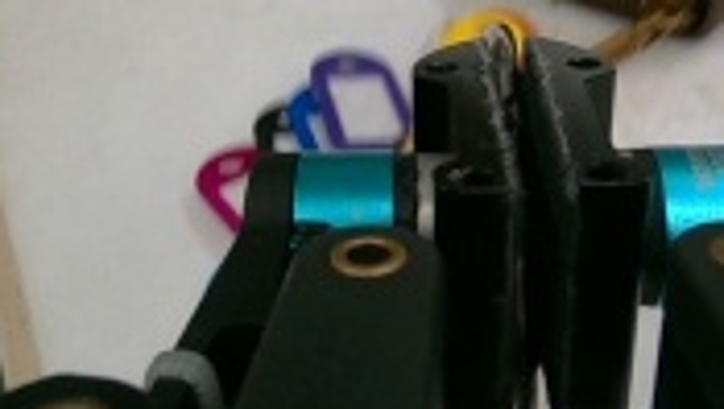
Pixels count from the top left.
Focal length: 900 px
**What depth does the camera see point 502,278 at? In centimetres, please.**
About 8.4 centimetres

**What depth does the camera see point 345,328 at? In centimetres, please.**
About 6.6 centimetres

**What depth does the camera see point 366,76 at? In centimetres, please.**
About 23.7 centimetres

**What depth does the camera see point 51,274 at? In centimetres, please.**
About 22.9 centimetres

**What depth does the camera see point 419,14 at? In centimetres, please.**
About 24.7 centimetres

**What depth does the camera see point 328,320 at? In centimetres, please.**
About 6.7 centimetres

